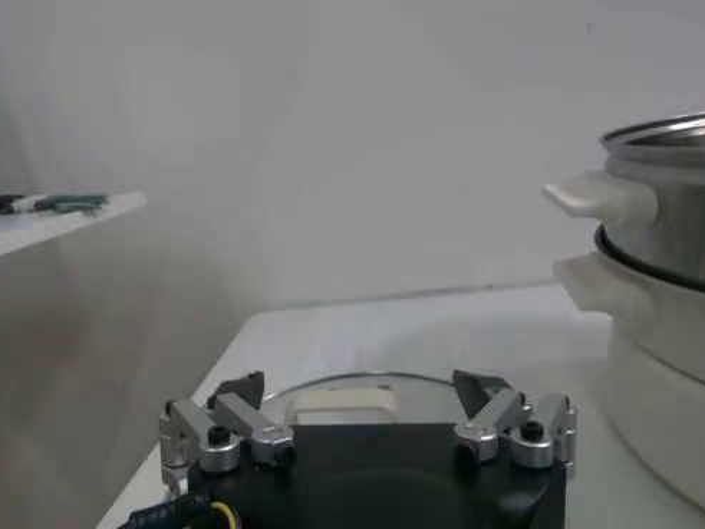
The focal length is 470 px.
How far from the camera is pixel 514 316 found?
0.587 meters

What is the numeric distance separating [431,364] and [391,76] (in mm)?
368

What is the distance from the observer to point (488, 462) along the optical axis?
0.498 ft

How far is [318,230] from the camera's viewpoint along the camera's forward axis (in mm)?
688

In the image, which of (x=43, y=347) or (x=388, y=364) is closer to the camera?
(x=388, y=364)

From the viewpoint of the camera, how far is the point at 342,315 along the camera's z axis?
0.663 metres

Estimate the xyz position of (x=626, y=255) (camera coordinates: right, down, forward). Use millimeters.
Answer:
(172, -6, 301)

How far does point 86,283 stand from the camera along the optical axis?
0.751m

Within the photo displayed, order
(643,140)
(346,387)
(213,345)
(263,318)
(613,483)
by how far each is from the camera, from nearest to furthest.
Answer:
1. (613,483)
2. (643,140)
3. (346,387)
4. (263,318)
5. (213,345)

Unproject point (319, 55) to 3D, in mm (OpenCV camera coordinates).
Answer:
(-44, -273, 618)

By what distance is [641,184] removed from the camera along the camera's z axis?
270 millimetres

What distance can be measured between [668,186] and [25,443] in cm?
107.2

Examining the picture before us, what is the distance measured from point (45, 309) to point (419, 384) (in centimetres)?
66.7

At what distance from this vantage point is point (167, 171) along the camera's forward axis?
68.4cm

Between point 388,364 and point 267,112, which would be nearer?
point 388,364

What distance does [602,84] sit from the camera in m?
0.595

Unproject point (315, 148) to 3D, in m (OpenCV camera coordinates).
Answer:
(-0.052, -0.160, 0.654)

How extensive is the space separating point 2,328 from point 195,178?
1.519 ft

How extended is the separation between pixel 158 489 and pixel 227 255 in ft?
1.297

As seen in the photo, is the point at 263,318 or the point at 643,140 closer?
the point at 643,140

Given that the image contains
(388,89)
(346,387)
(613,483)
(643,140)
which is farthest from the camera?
(388,89)

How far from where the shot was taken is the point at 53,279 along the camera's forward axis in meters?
0.756

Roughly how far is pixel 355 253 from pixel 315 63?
10.37 inches
